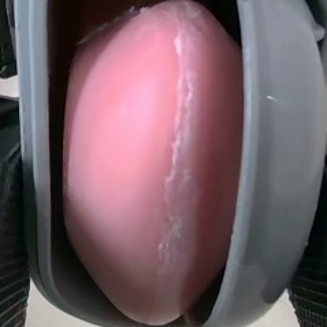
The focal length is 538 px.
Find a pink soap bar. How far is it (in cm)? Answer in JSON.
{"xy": [150, 156], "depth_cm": 6.0}
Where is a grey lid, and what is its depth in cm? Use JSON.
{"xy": [281, 142], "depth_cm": 5.9}
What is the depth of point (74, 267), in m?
0.076
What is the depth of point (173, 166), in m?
0.060
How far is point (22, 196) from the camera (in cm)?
7.3
